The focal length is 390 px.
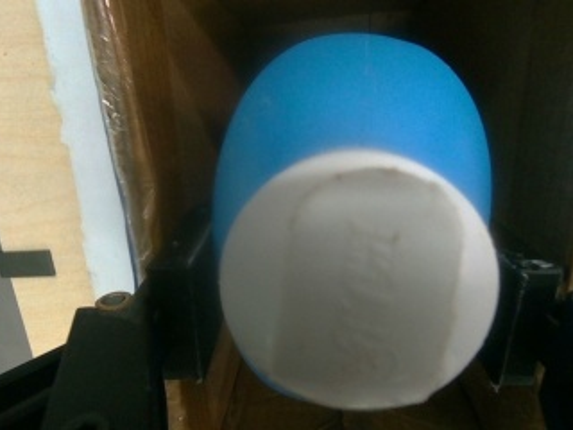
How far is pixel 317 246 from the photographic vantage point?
64mm

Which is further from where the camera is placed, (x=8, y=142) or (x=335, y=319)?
(x=8, y=142)

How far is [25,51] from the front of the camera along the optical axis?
0.842 feet

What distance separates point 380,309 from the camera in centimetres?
6.6

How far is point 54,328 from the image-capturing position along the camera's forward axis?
319mm

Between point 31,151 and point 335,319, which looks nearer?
point 335,319

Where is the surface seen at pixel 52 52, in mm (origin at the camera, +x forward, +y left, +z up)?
(244, 146, 101)

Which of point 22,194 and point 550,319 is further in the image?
point 22,194

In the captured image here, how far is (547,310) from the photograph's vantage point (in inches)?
2.87

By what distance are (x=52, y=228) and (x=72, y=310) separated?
6.9cm

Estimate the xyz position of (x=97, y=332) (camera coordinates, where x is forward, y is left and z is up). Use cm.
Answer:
(6.4, 3.1, -1.9)

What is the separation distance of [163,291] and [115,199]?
8.56 inches

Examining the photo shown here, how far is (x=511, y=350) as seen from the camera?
0.076 m

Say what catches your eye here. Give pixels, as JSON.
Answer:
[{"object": "blue cup", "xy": [351, 180]}]

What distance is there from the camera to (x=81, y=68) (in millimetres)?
245

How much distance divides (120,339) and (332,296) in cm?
3.5

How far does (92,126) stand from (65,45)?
0.050 m

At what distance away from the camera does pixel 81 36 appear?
0.241m
